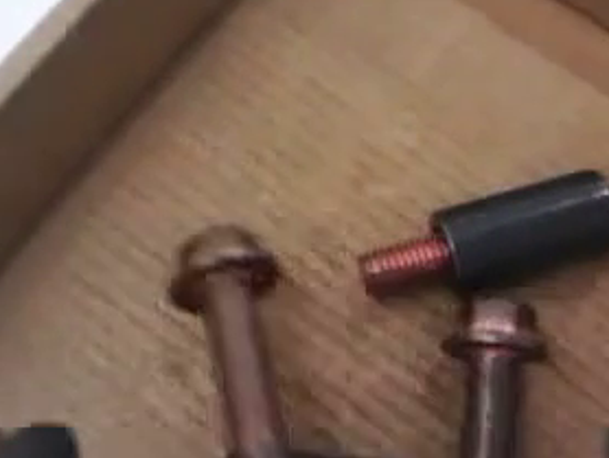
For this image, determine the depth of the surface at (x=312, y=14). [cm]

23.4

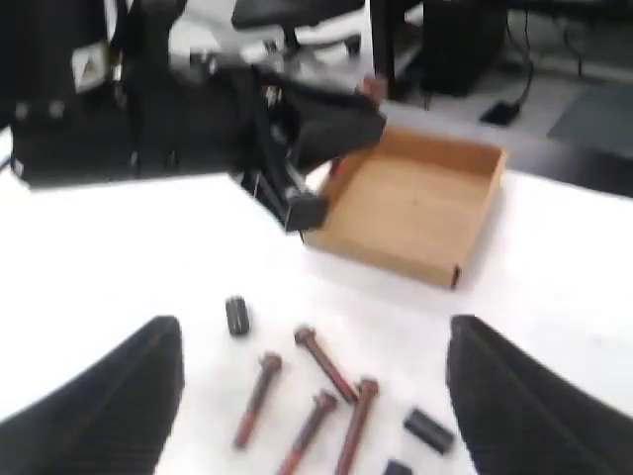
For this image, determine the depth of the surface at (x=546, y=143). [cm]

52.4

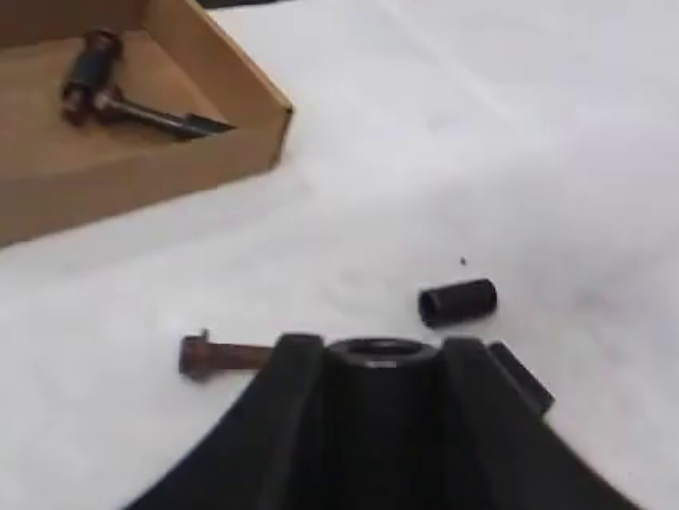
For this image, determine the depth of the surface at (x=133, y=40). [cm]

47.9

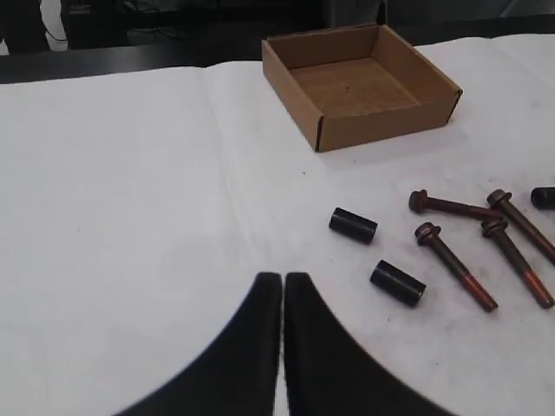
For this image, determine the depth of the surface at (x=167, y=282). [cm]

29.3

